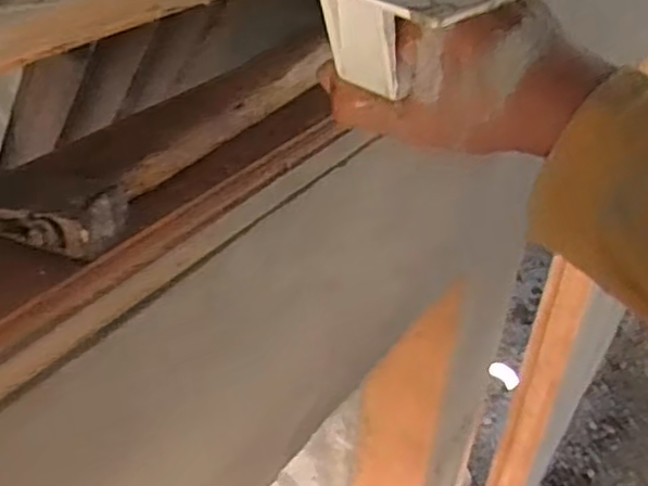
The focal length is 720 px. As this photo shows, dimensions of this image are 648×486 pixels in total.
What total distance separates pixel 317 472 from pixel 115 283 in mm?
981

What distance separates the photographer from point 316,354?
0.53 metres

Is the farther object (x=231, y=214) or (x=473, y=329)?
(x=473, y=329)

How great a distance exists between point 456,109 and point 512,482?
7.441ft

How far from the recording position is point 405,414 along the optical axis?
95.0cm

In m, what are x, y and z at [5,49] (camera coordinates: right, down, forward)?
(-0.099, -0.060, 0.219)

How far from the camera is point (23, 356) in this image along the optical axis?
0.28 meters

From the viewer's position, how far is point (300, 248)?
43.3cm

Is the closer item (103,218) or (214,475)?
(103,218)

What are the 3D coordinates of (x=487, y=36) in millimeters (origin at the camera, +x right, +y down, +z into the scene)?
(64, -80, 276)

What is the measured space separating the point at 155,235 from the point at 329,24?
4.90 inches

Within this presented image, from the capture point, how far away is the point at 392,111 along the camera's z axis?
0.975ft

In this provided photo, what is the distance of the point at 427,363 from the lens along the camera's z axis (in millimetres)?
892

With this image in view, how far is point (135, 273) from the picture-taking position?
31.5cm

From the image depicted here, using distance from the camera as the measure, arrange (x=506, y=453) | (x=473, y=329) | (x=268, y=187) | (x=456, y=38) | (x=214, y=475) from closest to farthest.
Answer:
(x=456, y=38) → (x=268, y=187) → (x=214, y=475) → (x=473, y=329) → (x=506, y=453)

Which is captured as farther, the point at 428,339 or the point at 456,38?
the point at 428,339

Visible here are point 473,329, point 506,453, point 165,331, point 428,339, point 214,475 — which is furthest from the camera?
point 506,453

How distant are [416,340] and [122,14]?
70.9 cm

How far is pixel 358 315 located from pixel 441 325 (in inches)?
11.89

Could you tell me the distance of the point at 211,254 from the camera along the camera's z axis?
13.89 inches

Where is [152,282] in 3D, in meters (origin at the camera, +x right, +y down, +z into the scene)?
(-0.077, 0.018, 0.322)

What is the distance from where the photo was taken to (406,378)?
0.94 metres

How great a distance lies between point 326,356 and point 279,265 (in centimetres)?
14.9
